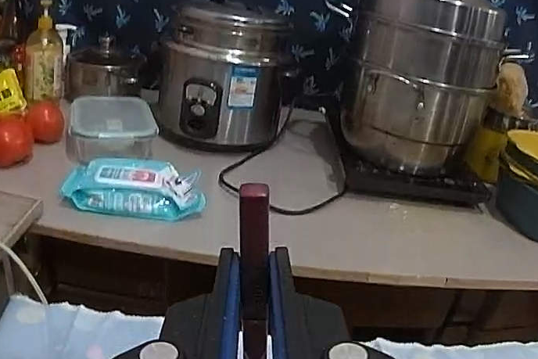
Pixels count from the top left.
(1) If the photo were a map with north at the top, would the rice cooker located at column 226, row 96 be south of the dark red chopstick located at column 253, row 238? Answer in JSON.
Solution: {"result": "no"}
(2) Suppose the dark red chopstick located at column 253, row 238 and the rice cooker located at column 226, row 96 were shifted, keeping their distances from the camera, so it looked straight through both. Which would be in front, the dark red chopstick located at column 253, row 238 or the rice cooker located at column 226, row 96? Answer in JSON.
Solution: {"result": "the dark red chopstick"}
